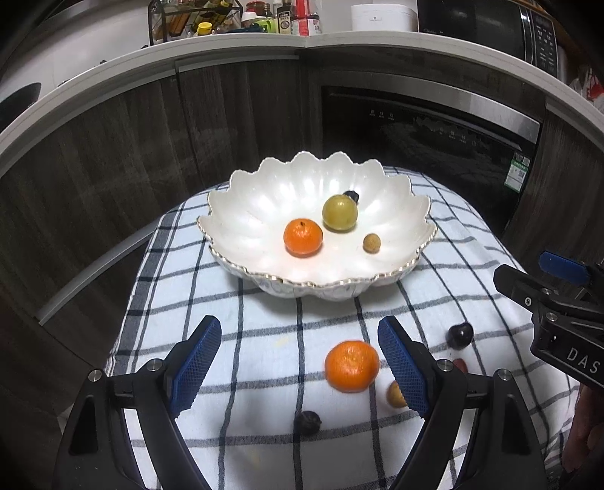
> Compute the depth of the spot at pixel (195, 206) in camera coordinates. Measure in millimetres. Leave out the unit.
392
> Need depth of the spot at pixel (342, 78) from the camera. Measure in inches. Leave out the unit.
19.2
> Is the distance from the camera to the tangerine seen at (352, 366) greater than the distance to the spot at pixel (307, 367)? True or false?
false
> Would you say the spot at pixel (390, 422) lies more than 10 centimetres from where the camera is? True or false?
true
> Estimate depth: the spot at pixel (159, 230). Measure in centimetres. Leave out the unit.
33.6
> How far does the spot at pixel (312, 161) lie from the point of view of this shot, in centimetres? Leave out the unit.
37.0
